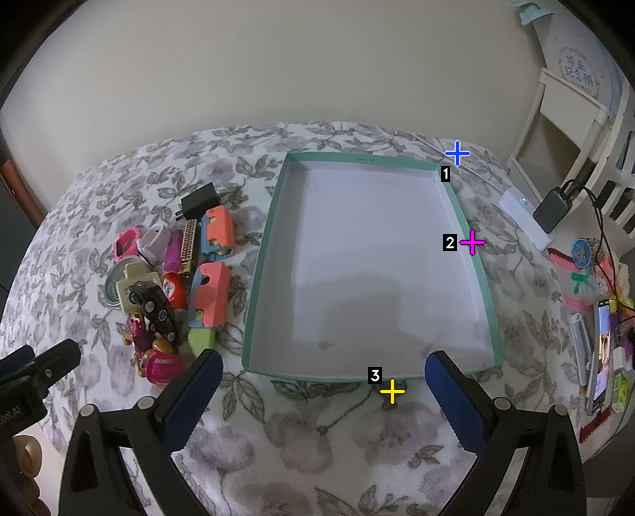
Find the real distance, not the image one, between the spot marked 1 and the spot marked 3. 454 mm
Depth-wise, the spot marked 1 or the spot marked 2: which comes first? The spot marked 2
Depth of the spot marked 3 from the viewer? 191 mm
